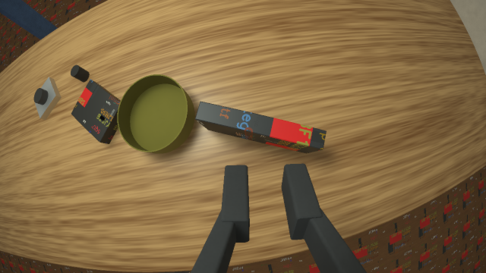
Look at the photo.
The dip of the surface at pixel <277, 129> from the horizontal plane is 0°.
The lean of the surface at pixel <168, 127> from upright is 90°.
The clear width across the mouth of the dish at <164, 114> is 0.100m.
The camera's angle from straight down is 8°.
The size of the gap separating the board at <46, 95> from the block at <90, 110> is 0.077m.
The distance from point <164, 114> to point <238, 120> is 0.131m.
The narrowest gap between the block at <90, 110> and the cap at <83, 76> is 0.032m.
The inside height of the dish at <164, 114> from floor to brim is 0.033m.
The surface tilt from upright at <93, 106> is 90°.
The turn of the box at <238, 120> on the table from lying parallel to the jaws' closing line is 15°.
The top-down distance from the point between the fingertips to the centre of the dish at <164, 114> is 0.153m.
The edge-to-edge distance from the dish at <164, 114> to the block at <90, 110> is 0.005m.
